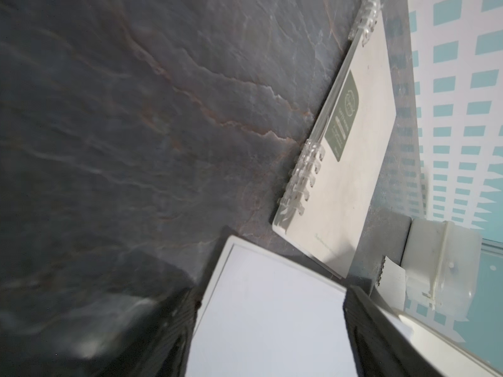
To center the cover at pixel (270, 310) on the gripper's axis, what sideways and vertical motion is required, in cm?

right: 0.3, down: 4.4

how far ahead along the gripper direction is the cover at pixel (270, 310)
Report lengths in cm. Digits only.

2.6

